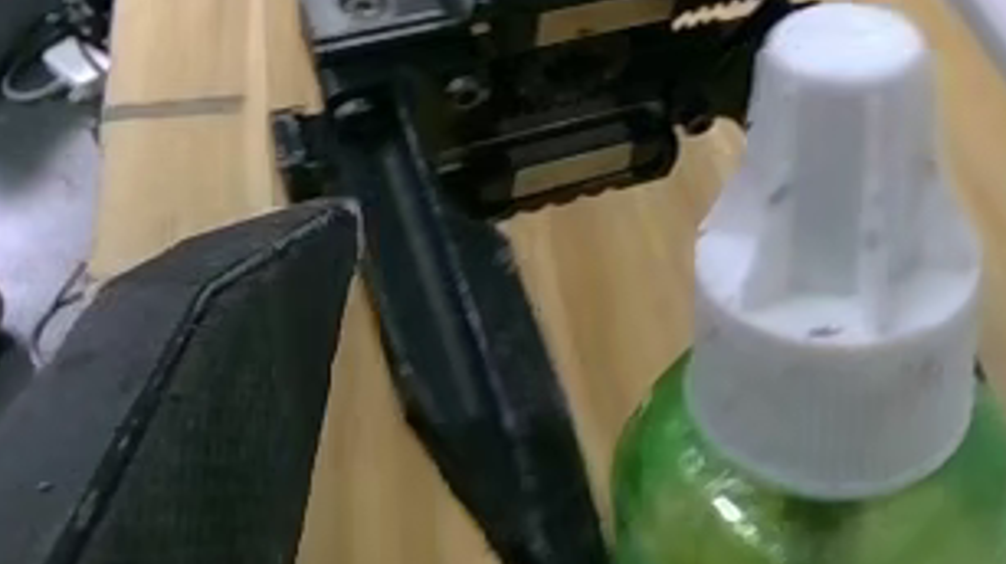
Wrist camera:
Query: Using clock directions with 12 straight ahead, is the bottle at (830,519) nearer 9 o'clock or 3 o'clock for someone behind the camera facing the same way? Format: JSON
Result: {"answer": "3 o'clock"}
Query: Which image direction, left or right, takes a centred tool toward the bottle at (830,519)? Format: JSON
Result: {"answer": "right"}
